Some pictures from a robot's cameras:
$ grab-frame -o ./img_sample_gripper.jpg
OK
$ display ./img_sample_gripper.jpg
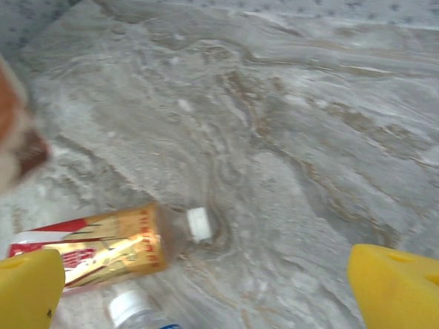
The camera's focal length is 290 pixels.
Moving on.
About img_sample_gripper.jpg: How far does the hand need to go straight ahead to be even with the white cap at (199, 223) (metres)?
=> 0.142
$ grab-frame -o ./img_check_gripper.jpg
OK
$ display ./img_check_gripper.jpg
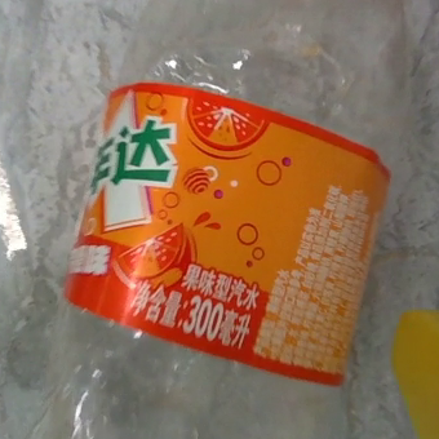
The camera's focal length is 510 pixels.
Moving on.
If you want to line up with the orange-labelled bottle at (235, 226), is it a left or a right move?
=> right
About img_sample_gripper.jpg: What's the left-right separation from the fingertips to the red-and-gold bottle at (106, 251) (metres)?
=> 0.083 left
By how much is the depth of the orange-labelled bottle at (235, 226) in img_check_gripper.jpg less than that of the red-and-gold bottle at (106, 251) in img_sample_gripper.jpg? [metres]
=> 0.165
